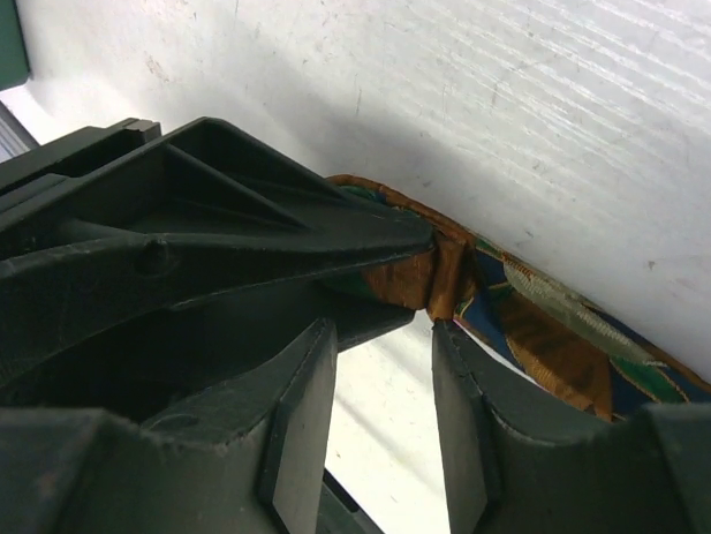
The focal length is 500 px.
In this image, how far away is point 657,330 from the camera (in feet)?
0.406

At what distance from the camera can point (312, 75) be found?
178mm

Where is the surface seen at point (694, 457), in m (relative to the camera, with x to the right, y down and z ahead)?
(0.022, 0.012, 0.030)

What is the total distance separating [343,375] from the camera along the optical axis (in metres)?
0.272

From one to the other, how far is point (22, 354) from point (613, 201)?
0.132 metres

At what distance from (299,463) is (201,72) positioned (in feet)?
0.663

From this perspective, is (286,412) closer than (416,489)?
Yes

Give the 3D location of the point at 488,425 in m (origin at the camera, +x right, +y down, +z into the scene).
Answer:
(0.019, 0.023, 0.071)

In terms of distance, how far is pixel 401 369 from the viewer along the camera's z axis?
226 millimetres

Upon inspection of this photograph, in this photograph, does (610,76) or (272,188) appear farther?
(272,188)

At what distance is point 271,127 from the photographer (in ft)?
0.700

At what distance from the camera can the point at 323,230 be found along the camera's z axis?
144mm

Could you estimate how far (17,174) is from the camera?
12.3 cm

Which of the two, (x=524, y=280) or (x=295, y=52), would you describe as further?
(x=295, y=52)

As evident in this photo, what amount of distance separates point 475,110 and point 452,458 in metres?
0.090

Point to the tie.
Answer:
[552,337]

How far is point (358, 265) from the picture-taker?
14.4cm

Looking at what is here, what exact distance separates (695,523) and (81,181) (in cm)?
12.8
